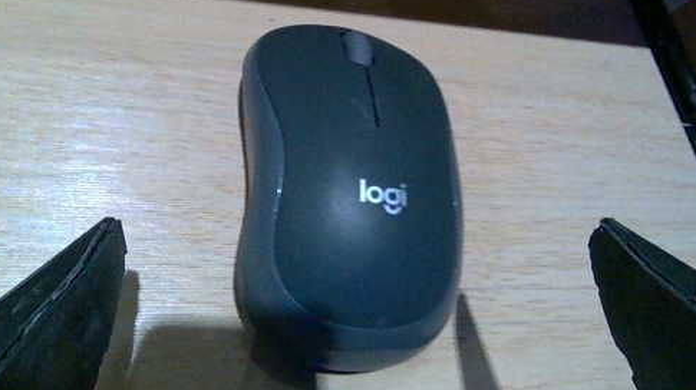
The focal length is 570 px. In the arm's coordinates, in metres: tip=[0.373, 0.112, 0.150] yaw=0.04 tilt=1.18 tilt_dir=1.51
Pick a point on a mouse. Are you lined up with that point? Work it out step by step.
Mouse: pixel (350, 194)
Where the gripper would land if lowered vertically: (323, 275)
Offset right in the image ≈ 0.005 m
Offset up in the image ≈ 0.017 m
Image right, in the arm's axes = (cos(yaw), sin(yaw)) = (cos(0.04), sin(0.04)) = (0.999, 0.040)
Image up, in the arm's axes = (-sin(yaw), cos(yaw)) = (-0.040, 0.999)
Move = offset right × image right + offset up × image up = 0.005 × (0.999, 0.040) + 0.017 × (-0.040, 0.999) = (0.004, 0.017) m
New position = tip + move = (0.373, 0.112) + (0.004, 0.017) = (0.377, 0.129) m
Distance to move = √(0.004² + 0.017²) = 0.017 m
Lined up (within 0.02 m)? 0.017 < 0.02, so yes
